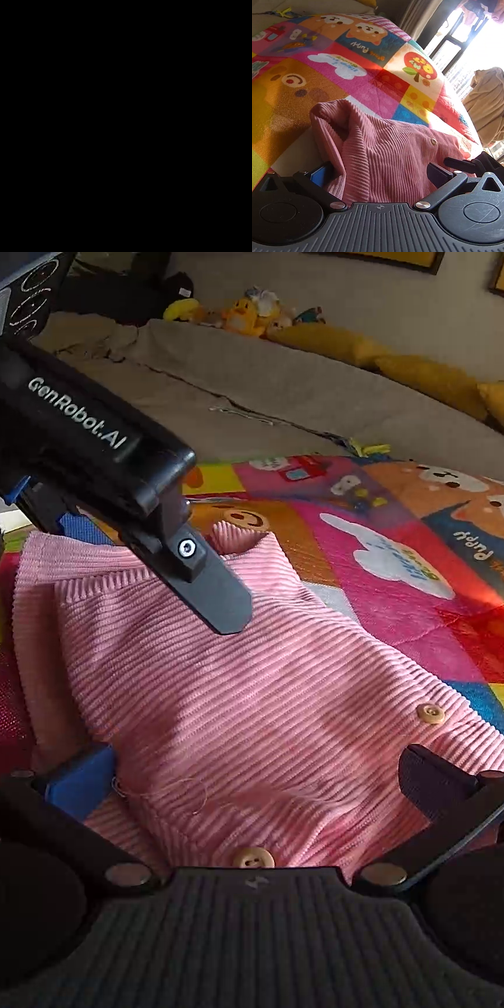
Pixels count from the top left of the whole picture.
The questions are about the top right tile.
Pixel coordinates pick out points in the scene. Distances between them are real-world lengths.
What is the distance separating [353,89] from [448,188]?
27.2cm

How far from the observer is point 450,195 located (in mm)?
70

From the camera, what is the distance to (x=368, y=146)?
145mm

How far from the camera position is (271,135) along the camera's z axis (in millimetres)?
148

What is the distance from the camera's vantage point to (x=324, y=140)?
0.144m

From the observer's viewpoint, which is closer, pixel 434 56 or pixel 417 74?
pixel 417 74

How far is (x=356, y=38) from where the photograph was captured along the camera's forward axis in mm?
430

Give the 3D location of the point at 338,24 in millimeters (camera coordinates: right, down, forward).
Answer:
(-145, -378, 429)

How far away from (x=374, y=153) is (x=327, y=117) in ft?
0.229

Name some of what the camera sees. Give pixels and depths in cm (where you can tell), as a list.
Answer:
- beige cloth [494, 104]: 77.7 cm
- quilt [321, 74]: 27.7 cm
- bright window [486, 50]

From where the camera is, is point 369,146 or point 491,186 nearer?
point 491,186

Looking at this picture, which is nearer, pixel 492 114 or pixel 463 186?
pixel 463 186

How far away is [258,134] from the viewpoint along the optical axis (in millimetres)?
140

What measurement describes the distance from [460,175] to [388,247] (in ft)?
0.247

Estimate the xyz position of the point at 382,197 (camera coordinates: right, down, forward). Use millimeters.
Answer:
(4, 66, 122)

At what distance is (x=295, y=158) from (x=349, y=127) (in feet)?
0.247

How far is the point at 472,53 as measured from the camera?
2087 millimetres

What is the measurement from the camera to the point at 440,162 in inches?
8.20
